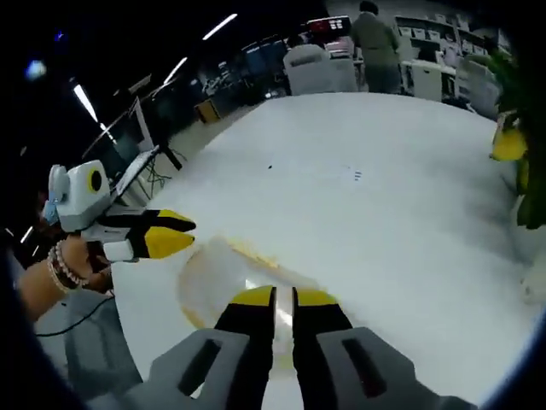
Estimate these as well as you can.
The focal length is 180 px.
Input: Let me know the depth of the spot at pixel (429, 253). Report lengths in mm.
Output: 185 mm.
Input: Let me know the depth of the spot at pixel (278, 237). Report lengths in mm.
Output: 299 mm.
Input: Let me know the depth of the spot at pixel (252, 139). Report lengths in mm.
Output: 623 mm.
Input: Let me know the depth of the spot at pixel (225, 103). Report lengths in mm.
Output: 4678 mm.
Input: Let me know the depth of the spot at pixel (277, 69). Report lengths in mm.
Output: 3817 mm.
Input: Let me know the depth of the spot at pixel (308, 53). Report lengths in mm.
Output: 1303 mm.
